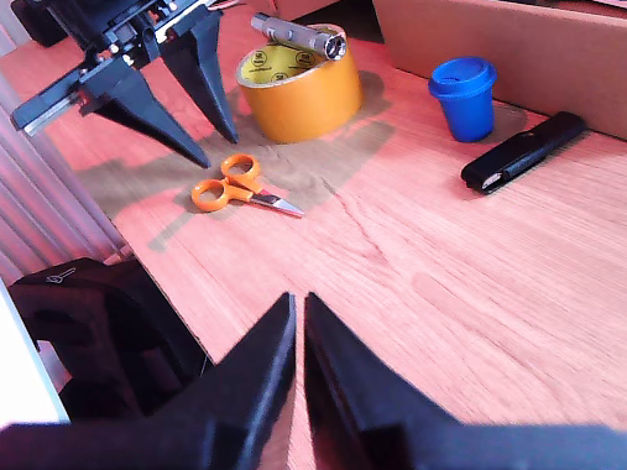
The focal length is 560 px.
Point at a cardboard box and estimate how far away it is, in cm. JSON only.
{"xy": [594, 59], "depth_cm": 27.4}
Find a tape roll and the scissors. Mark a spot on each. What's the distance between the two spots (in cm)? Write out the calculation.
Tape roll: pixel (302, 95), depth ≈ 38.4 cm
Scissors: pixel (239, 186), depth ≈ 38.9 cm
Gap in the image plane ≈ 7.6 cm
Depth gap = 38.9 − 38.4 = 0.5 cm
Straight-line distance = √(gap in the image plane² + depth gap²) = √(7.6² + 0.5²) = 7.6 cm
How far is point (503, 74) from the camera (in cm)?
33.6
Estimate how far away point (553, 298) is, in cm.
24.1
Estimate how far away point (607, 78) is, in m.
0.274
